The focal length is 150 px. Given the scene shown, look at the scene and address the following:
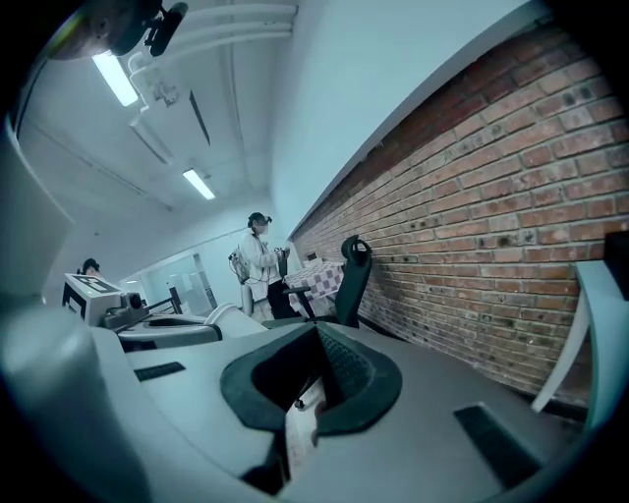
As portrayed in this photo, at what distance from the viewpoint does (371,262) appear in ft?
2.33

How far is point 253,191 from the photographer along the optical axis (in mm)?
3870

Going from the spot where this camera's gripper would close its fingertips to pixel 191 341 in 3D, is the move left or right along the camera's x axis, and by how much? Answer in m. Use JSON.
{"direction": "left", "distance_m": 0.105}

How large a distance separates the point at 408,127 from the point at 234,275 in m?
4.29

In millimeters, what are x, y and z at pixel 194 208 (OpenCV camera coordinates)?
(-3423, -1141, 3372)

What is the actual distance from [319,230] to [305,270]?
55.4 cm

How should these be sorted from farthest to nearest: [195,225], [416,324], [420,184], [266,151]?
[195,225], [266,151], [416,324], [420,184]

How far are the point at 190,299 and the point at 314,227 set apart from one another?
419.8 cm

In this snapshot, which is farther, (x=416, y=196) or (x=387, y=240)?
(x=387, y=240)

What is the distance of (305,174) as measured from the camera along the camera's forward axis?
1.35 meters

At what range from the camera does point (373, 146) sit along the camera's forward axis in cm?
64.4

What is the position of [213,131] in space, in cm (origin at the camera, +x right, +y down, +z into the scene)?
(-155.0, -178.5, 160.5)

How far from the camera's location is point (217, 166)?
7.923ft

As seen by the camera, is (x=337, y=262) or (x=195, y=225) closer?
(x=337, y=262)

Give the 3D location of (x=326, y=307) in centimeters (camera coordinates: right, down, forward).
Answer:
(15.8, 93.2, 227.1)

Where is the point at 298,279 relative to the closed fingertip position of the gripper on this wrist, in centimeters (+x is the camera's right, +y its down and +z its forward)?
(-18.3, 25.3, 138.4)

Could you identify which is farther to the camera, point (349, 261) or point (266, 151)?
point (266, 151)

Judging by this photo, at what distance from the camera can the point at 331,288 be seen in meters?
1.47

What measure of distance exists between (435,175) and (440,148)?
109 millimetres

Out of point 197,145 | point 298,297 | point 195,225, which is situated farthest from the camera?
point 195,225

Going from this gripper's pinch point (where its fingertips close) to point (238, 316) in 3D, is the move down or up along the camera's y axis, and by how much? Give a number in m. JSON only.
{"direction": "down", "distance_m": 0.023}

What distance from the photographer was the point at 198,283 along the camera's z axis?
11.393 ft

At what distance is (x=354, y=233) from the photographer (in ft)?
3.90

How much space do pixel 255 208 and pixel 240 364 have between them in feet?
14.26

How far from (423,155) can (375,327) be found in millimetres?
1461

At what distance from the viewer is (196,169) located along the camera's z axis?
7.162 feet

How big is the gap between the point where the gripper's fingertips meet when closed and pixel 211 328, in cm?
9.4
